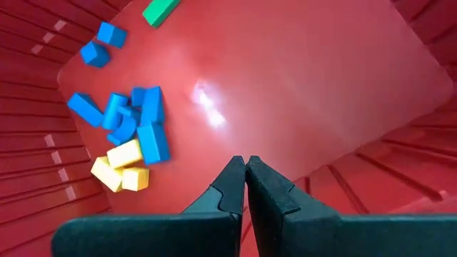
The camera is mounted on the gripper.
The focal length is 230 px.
measured depth of the green block at (156, 11): 27 centimetres
lens-to-yellow block at (124, 154) distance: 27 centimetres
